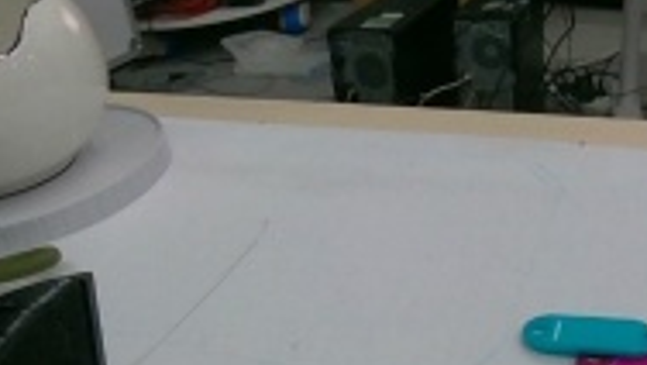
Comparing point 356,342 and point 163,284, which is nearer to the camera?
point 356,342

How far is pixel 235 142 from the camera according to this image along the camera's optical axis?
0.465 m

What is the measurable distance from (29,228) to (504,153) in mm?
247

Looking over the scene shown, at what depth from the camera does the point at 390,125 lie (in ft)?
1.507

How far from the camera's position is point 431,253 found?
1.063 feet

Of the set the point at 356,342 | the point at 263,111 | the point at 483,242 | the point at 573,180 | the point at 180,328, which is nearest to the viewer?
the point at 356,342

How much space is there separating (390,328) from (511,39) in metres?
1.502

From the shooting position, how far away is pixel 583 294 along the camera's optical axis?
281 mm

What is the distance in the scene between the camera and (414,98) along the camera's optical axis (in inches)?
68.59

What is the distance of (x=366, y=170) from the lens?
15.88 inches

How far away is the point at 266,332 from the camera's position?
29.3cm

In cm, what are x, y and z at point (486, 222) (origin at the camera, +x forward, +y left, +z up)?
(34.0, -7.6, -1.8)

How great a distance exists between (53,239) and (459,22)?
57.70 inches

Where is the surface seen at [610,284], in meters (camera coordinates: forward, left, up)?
(0.284, -0.114, -0.040)

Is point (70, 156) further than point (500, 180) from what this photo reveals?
Yes

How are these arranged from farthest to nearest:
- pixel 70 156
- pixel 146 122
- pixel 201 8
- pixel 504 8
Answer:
pixel 201 8
pixel 504 8
pixel 146 122
pixel 70 156

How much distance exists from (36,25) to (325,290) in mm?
196

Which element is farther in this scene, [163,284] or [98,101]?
[98,101]

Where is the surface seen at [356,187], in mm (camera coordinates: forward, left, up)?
(389, -18, -3)

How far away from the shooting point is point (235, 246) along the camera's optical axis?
357mm

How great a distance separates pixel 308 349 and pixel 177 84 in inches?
95.06

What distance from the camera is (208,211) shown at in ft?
1.284

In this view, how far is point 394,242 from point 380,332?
6.3cm
